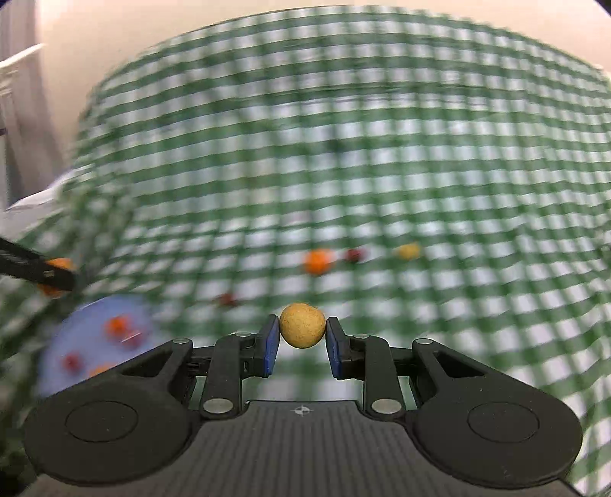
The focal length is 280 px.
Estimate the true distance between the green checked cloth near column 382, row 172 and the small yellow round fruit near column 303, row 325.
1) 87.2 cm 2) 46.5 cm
2)
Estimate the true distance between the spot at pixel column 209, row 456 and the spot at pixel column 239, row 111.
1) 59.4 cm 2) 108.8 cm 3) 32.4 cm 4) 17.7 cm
1)
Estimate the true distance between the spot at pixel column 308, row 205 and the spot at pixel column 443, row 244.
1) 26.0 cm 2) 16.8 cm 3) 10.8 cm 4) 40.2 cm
1)
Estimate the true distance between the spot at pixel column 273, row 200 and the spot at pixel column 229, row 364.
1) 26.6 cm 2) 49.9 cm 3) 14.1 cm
2)
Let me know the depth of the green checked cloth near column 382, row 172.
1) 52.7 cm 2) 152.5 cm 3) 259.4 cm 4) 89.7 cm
1)
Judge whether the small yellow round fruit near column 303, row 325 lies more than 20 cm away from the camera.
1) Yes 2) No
2)
